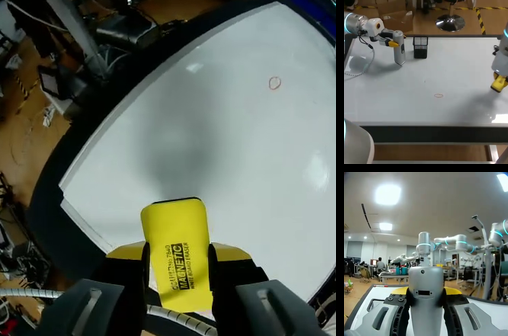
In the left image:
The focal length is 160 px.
distance from camera to the eraser at (177,255) (m): 0.098
range to pixel (127,46) (m): 0.773
far object pixel (278,220) vs pixel (91,81): pixel (91,81)
depth of pixel (206,186) (m): 0.202
lens-to-pixel (232,95) distance (m): 0.207
